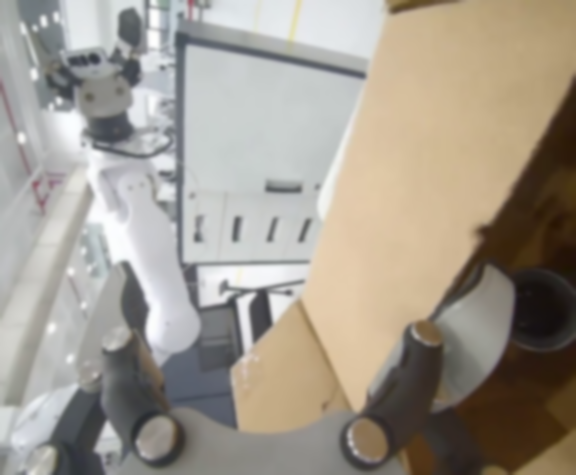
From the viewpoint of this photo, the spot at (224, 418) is 2.6 metres away.
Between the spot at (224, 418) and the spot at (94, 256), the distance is 4.0 metres.
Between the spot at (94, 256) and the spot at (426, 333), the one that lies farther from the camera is the spot at (94, 256).
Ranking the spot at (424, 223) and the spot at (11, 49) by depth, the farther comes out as the spot at (11, 49).
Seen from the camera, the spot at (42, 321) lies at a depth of 4.0 metres.
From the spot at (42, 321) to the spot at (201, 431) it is 5.5 metres.
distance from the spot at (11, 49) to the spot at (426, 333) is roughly 5.7 metres
